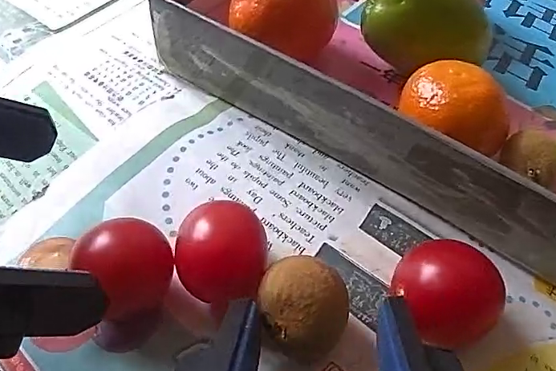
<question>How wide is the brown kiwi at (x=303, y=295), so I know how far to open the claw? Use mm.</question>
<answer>25 mm.</answer>
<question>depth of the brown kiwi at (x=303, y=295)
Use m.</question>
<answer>0.122 m.</answer>
